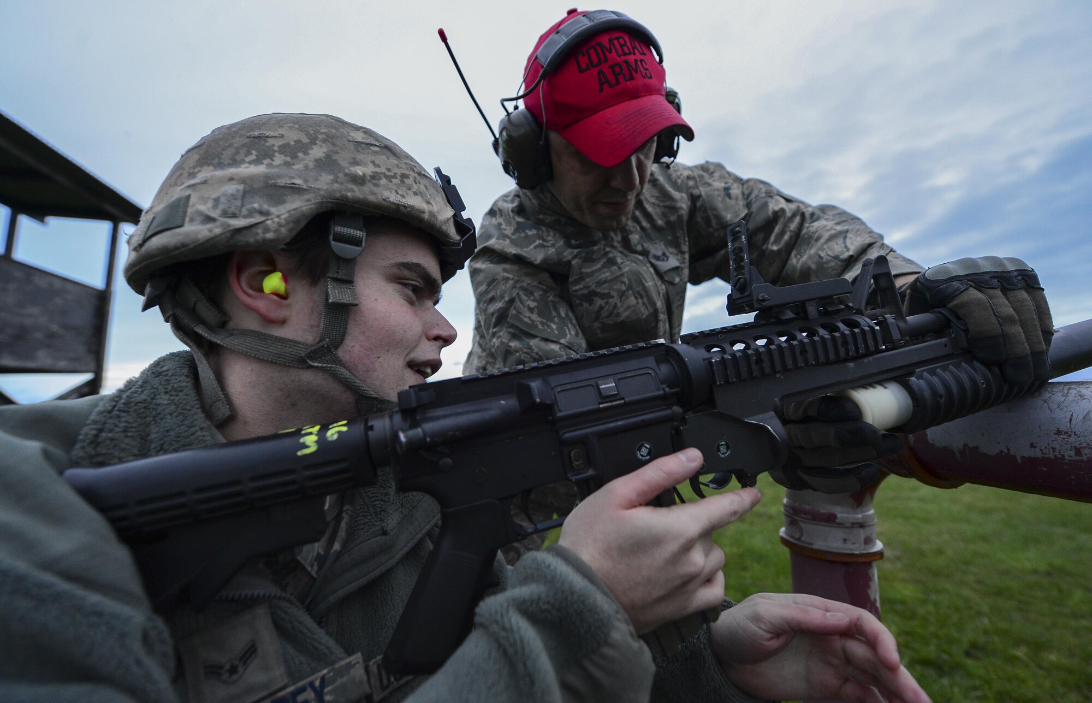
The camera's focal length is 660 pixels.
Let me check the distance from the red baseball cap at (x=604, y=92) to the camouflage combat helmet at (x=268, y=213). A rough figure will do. 16 inches
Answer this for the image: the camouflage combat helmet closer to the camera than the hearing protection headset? Yes
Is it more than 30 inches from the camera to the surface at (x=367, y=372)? No
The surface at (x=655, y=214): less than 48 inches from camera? Yes
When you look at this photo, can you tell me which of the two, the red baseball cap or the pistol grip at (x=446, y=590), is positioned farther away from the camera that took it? The red baseball cap
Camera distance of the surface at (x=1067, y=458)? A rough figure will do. 16 inches
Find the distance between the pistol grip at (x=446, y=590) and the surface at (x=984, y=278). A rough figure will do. 18 inches
